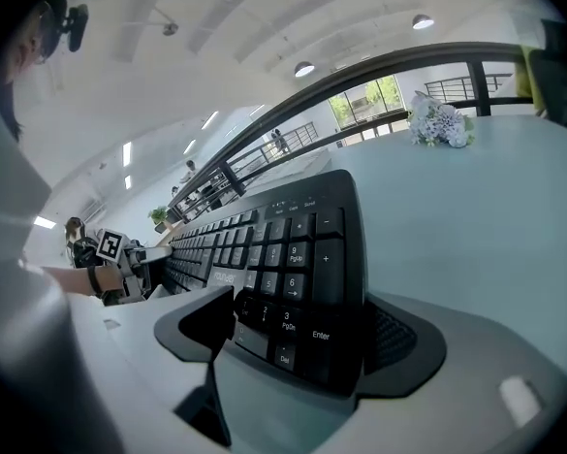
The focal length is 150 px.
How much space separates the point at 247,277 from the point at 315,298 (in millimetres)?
56

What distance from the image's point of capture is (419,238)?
112 millimetres

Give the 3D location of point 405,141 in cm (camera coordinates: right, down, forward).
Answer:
(29.3, -20.5, 25.1)

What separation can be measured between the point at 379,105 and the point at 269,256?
25.042ft

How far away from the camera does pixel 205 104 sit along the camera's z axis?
229.8cm

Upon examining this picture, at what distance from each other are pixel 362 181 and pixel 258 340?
0.264m

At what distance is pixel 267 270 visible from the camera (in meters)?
0.109

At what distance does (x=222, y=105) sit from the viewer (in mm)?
2621

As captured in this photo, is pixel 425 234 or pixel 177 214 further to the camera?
pixel 177 214

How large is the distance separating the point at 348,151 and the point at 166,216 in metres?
1.809

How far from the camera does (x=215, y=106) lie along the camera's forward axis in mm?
2495

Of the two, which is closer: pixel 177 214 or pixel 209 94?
pixel 177 214

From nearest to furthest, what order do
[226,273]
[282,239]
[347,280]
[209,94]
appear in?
1. [347,280]
2. [282,239]
3. [226,273]
4. [209,94]

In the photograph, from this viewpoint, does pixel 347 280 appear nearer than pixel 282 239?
Yes

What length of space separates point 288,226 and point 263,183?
0.341m

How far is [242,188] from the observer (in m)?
1.022

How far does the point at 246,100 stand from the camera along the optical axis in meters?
3.165

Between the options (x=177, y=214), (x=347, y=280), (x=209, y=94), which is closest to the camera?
(x=347, y=280)

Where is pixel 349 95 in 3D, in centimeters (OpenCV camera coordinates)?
(266.1, -541.3, 435.6)

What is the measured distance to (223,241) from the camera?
144mm

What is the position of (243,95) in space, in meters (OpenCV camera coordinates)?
(-1.128, -3.494, 3.027)

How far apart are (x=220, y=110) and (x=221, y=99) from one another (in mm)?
289

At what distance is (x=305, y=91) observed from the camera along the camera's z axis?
436 millimetres
